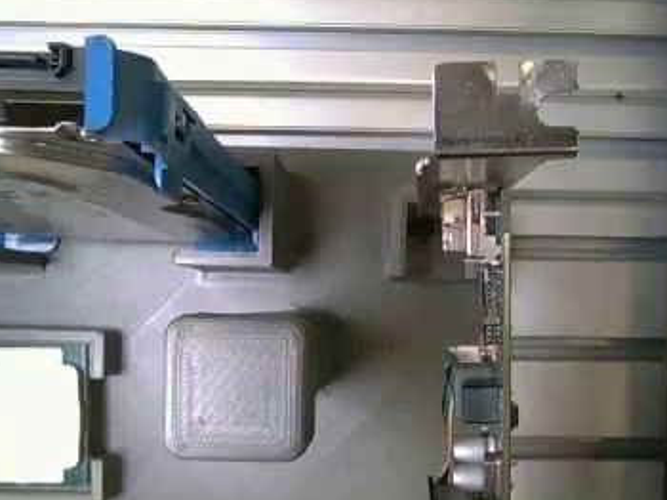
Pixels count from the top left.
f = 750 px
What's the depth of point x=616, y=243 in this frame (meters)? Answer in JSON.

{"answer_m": 0.285}

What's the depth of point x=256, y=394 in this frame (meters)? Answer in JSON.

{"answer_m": 0.146}

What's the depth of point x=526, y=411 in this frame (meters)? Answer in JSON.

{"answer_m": 0.283}

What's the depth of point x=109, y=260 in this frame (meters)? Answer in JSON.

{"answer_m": 0.296}

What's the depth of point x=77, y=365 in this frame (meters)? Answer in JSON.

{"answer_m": 0.281}

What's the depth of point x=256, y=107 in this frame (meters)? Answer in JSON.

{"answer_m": 0.303}

